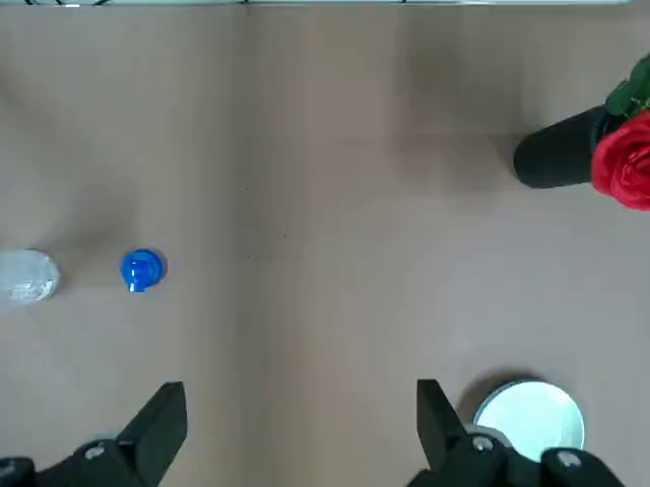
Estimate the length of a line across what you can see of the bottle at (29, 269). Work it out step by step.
Physical size ≈ 8.5 cm
Edge pixels: (29, 250), (29, 303)
Size in pixels = 303 - 250 = 53 px
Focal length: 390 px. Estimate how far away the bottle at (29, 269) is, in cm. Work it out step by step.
Depth = focal length × physical size / size in pixels = 390 × 8.5 / 53 = 62.5 cm
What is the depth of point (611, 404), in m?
0.692
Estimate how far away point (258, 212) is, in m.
0.653
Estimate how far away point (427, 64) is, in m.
0.653
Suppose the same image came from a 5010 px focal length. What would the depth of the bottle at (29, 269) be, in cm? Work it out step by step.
Depth = focal length × physical size / size in pixels = 5010 × 8.5 / 53 = 803.5 cm
